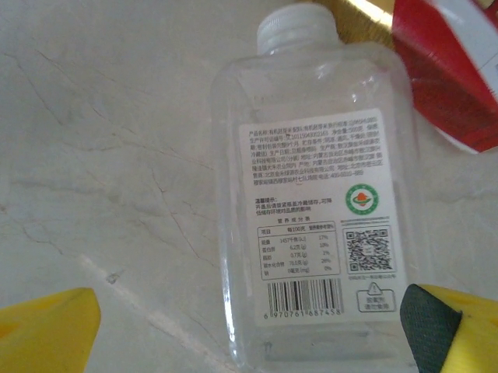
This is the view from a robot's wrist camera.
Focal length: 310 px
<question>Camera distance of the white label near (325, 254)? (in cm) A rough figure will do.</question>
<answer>Roughly 12 cm.</answer>
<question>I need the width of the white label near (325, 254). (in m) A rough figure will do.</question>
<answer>Roughly 0.06 m.</answer>
